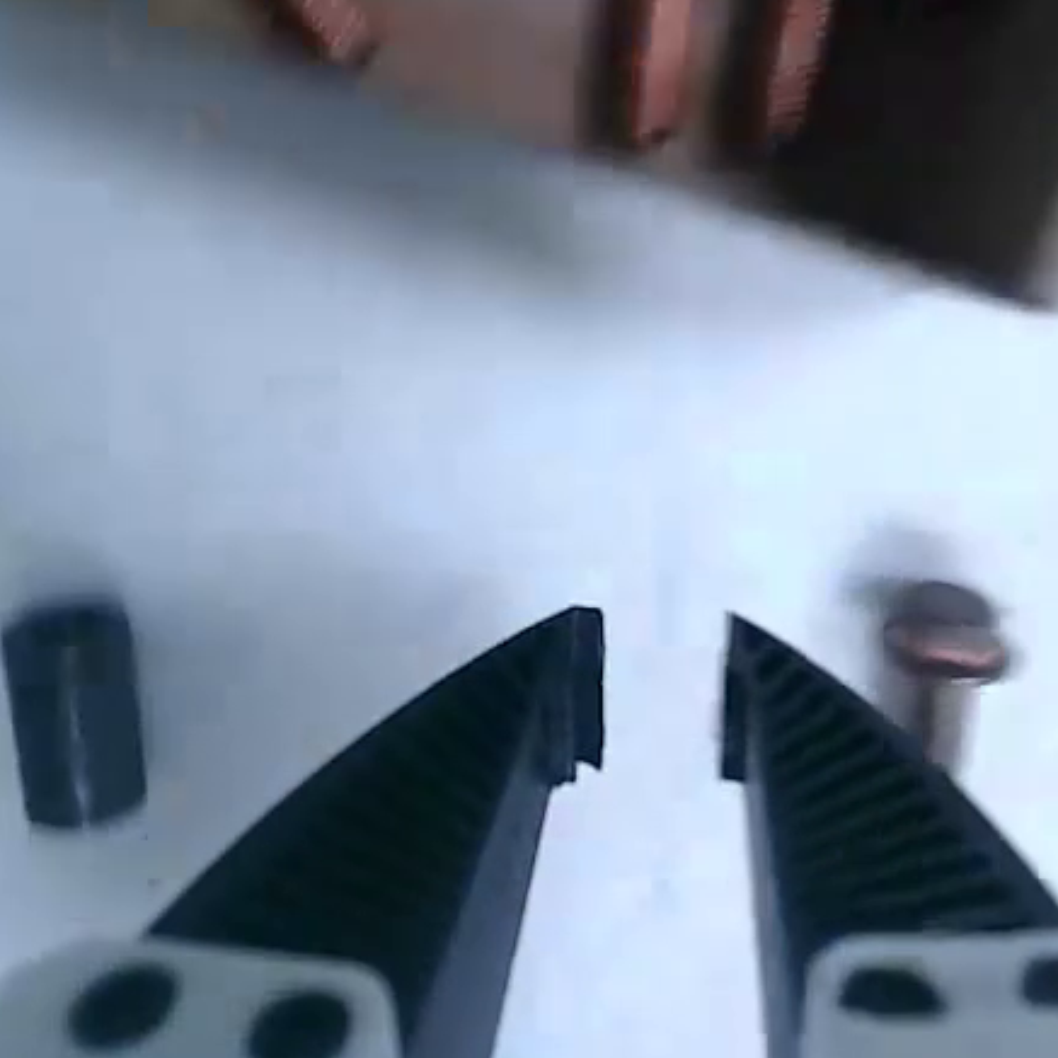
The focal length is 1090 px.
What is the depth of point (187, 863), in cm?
18.8
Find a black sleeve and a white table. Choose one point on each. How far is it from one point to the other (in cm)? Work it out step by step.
Black sleeve: at (71, 708), depth ≈ 16.4 cm
White table: at (359, 444), depth ≈ 16.9 cm
Gap in the image plane ≈ 5.8 cm
Depth gap = 16.9 − 16.4 = 0.5 cm
Total distance = √(gap in the image plane² + depth gap²) = √(5.8² + 0.5²) = 5.8 cm
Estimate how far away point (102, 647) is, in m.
0.165
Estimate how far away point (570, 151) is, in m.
0.157
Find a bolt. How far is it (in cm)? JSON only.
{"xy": [943, 652], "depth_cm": 16.1}
